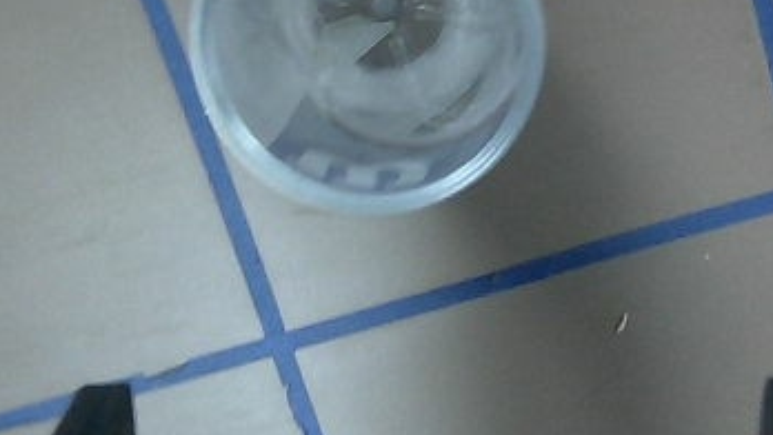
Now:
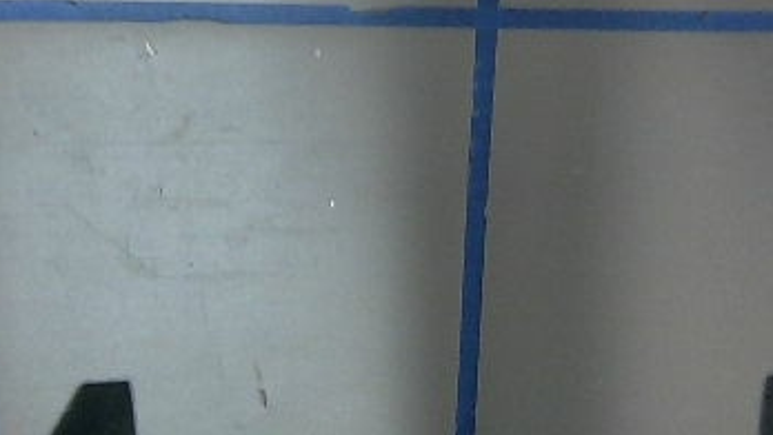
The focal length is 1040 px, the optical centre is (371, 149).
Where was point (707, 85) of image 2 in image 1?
[526, 341]
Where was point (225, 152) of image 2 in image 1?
out of view
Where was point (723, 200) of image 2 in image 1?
out of view
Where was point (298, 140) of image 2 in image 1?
out of view
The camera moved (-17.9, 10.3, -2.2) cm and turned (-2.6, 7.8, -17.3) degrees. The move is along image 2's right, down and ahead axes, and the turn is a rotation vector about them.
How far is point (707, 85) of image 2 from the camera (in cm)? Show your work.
In image 1: (526, 341)
Lens distortion: small
Without the rotation = (526, 341) rotated by (2.6, -7.8, 17.3) degrees = (329, 308)
Shift in x = 329 - 707 = -378 px
Pixels from centre = 329 - 371 = -42 px
Depth = (focal length × move right - pixels from centre × move ahead) / shift = (1040 × (-17.9) - (-42) × (-2.2)) / (-378) = (-18616 - 92.4) / (-378) = -18708.4 / (-378) = 49.5 cm
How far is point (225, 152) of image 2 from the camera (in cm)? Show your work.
In image 1: out of view, so can't triangulate
Depth ≈ 49.5 cm
